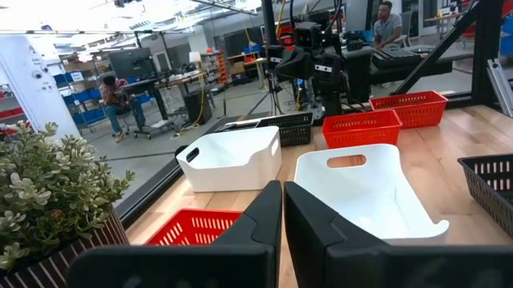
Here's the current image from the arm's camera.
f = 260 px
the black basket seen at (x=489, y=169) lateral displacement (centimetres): 30.1 to the right
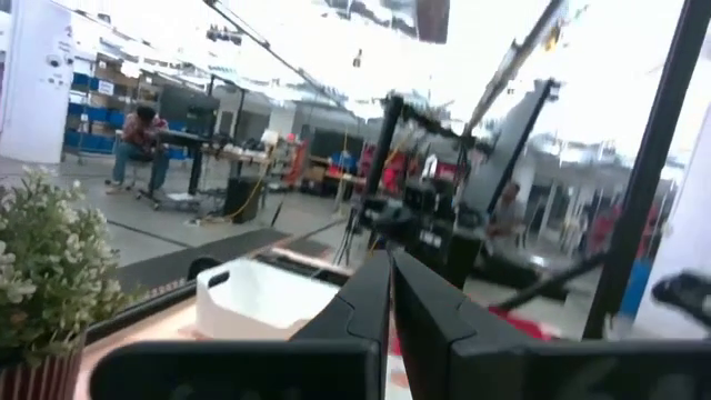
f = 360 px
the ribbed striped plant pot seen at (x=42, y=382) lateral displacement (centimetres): 22.6 to the left
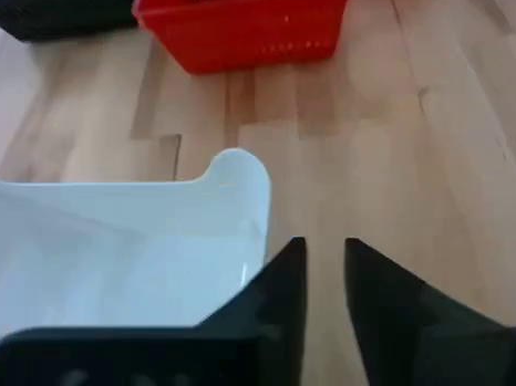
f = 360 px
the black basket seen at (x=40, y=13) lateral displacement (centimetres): 24.3 to the left
